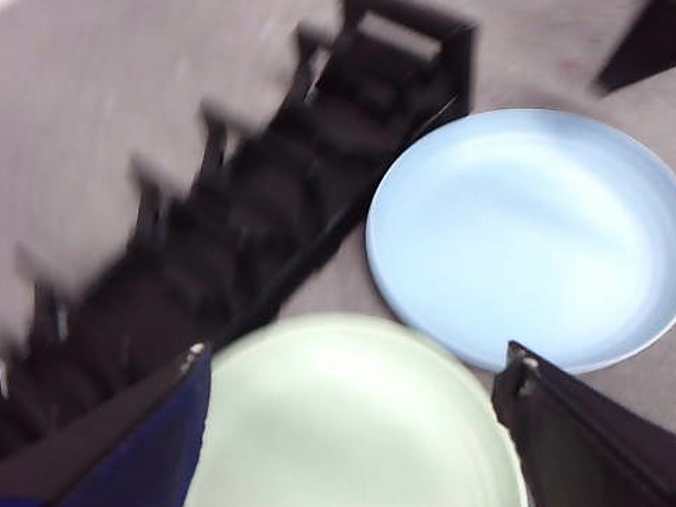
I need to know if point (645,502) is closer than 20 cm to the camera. yes
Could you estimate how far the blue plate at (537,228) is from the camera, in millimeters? Around 418 mm.
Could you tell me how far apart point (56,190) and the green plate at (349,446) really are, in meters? Around 0.304 m.
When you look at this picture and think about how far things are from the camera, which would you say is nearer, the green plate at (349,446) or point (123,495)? Point (123,495) is the nearer one.
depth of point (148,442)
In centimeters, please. Somewhere near 10.1 cm.
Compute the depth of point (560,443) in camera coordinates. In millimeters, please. Estimated at 105 mm.
